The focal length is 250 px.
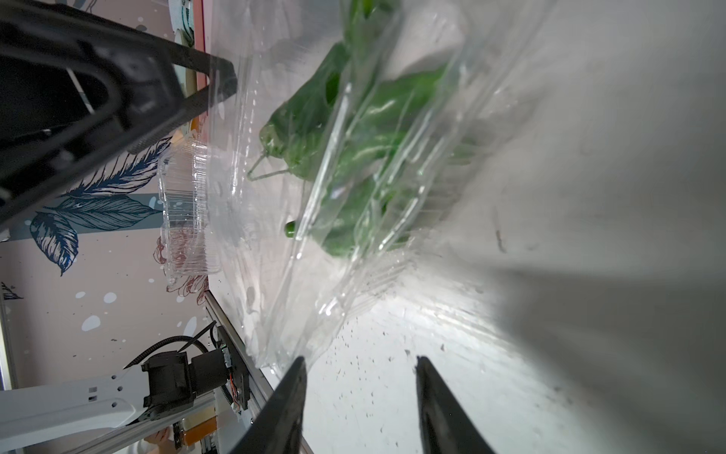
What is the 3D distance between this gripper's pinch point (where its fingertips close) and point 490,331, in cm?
5.7

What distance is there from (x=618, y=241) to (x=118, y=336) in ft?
3.011

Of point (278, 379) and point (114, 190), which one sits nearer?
point (278, 379)

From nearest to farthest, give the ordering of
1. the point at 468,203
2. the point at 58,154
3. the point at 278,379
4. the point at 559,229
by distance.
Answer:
the point at 58,154 < the point at 559,229 < the point at 468,203 < the point at 278,379

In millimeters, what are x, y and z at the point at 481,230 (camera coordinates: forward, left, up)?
(105, -50, -2)

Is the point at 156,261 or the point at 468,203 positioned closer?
the point at 468,203

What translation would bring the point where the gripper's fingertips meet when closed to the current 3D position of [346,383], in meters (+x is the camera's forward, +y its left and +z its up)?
(0.101, 0.011, -0.063)

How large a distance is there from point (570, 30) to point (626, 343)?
0.089 meters

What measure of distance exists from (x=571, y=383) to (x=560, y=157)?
0.237 feet

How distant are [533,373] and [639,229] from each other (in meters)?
0.059

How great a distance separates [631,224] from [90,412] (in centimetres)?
52.6

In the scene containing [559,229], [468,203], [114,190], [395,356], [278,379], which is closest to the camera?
[559,229]

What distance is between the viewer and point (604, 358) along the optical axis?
80 mm

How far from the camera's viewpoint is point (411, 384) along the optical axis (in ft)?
0.474

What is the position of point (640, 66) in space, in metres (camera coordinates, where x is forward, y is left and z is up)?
(0.067, -0.074, 0.039)

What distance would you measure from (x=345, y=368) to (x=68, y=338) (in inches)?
30.62

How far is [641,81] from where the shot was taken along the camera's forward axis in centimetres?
6.7

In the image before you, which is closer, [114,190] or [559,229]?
[559,229]

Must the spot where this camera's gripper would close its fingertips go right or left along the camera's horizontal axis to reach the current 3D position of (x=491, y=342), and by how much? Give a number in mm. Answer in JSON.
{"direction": "right", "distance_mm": 55}

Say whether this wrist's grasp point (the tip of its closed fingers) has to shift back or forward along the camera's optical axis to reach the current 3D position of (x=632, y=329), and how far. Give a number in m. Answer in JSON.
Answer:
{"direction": "back", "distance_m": 0.021}

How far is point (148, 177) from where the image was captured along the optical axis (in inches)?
25.28

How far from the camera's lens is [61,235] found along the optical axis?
1.850 ft

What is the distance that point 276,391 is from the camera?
0.075m

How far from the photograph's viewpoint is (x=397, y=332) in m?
0.149

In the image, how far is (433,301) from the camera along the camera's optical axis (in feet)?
0.418

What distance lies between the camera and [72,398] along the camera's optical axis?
1.026ft

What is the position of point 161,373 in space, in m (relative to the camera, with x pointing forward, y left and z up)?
(0.407, 0.319, -0.222)
